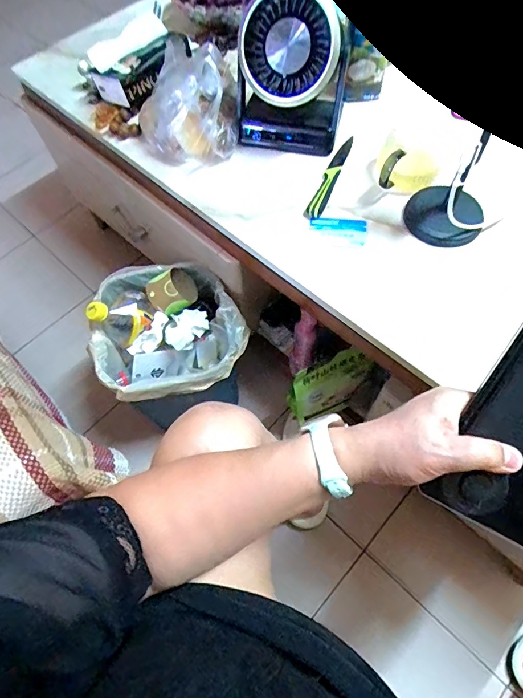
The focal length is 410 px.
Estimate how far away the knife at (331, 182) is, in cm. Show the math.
Edges: (351, 136), (309, 220)
Physical size across the line of sight ≈ 14.8 cm
Size in the image = √((351 − 309)² + (220 − 136)²) = 94 px
Depth = focal length × physical size / size in the image = 410 × 14.8 / 94 = 64.6 cm
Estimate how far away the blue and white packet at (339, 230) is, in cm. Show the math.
Edges: (310, 228), (367, 232)
Physical size across the line of sight ≈ 8.5 cm
Size in the image = √((367 − 310)² + (232 − 228)²) = 57 px
Depth = focal length × physical size / size in the image = 410 × 8.5 / 57 = 61.1 cm
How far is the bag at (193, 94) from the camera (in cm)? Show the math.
Edges: (174, 39), (174, 165)
Physical size across the line of sight ≈ 19.4 cm
Size in the image = 165 − 39 = 126 px
Depth = focal length × physical size / size in the image = 410 × 19.4 / 126 = 63.1 cm
